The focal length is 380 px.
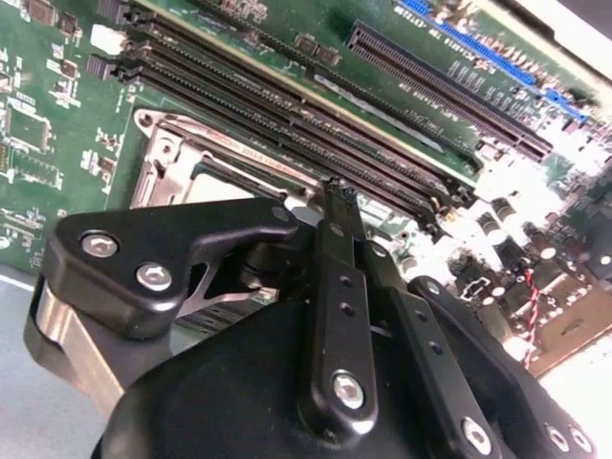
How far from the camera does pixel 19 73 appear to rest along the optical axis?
0.148 m

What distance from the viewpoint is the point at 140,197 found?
17.1cm

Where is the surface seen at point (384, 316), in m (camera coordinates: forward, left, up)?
(0.096, -0.020, -0.023)

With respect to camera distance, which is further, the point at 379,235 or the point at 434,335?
the point at 379,235

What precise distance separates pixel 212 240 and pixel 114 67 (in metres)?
0.082

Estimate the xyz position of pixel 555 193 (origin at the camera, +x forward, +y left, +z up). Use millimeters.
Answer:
(166, -111, 15)

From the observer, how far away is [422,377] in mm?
74

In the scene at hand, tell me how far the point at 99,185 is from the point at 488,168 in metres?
0.174

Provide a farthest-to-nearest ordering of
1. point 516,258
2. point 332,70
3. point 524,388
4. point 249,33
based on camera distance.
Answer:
point 516,258 > point 332,70 > point 249,33 > point 524,388

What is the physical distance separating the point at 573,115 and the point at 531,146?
0.021m

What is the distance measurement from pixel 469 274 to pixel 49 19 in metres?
0.205

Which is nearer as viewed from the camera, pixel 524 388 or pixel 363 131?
pixel 524 388

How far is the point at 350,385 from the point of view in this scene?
0.064 m

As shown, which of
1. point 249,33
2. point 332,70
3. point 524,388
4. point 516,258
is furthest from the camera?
point 516,258

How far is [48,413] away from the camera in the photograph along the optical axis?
6.58 inches

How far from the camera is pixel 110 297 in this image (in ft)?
0.217

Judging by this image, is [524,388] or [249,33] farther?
[249,33]

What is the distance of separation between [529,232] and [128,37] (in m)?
0.186

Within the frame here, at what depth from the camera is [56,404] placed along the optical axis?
6.75 inches

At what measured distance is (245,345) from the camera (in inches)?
2.77

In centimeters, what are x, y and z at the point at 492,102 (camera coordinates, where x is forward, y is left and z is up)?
(14.6, -7.3, 4.9)

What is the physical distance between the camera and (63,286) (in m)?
0.068

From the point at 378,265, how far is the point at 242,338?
0.185 ft
